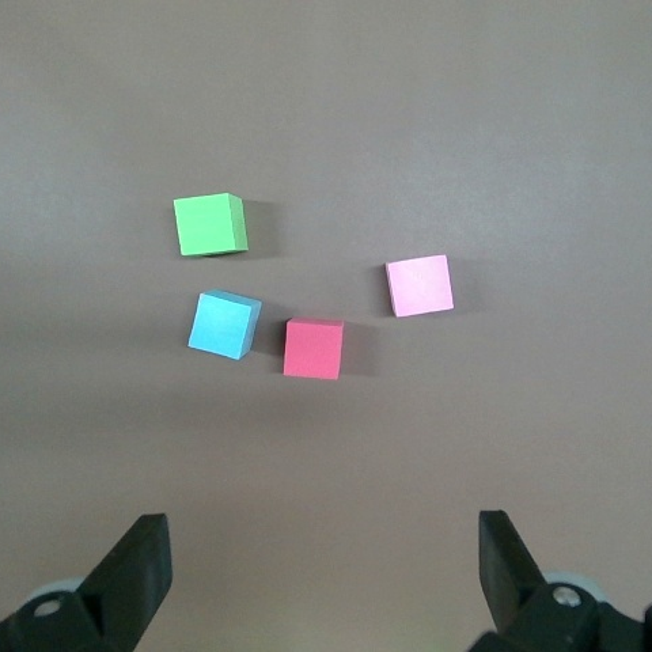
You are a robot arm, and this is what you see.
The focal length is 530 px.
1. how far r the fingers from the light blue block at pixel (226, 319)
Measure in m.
0.436 metres
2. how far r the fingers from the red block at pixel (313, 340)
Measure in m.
0.415 metres
